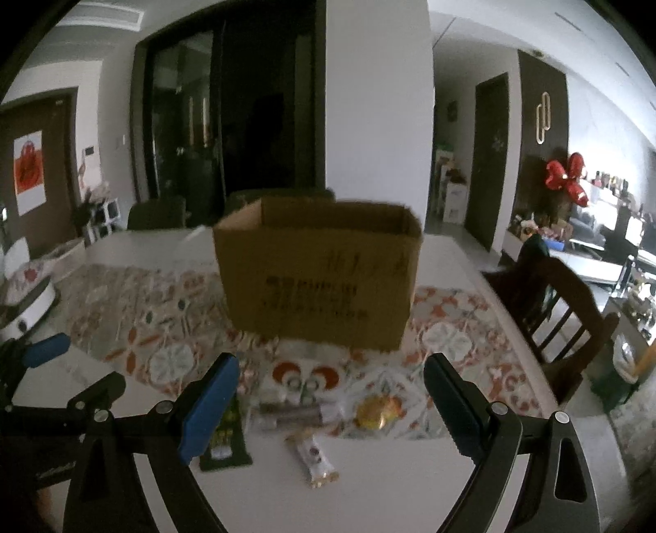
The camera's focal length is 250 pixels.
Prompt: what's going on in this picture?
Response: a pair of black grippers reaches over a white table with a patterned runner, an open cardboard box and a few small packaged items, in a home-like room.

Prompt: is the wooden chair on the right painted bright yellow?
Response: no, the chair on the right is dark brown.

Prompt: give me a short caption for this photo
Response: robot grippers at a table with an open box and some wrapped snacks.

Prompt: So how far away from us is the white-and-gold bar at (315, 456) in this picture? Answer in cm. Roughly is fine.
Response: about 18 centimetres

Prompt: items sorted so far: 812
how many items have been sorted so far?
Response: 812 items

